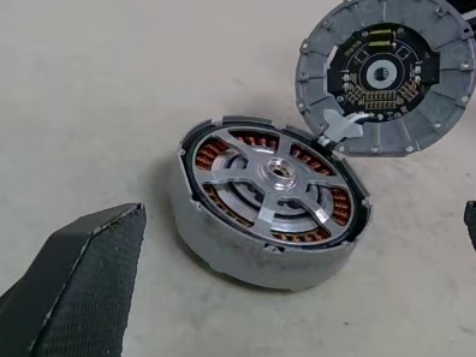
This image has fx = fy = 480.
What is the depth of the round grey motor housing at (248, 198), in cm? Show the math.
True size ≈ 9.1 cm
Opposite edges: (171, 175), (360, 233)
Size in the image = √((360 − 171)² + (233 − 175)²) = 198 px
Distance from the camera = focal length × true size / size in the image = 480 × 9.1 / 198 = 22.1 cm
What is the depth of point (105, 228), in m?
0.082
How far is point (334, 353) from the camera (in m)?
0.194
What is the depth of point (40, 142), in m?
0.237
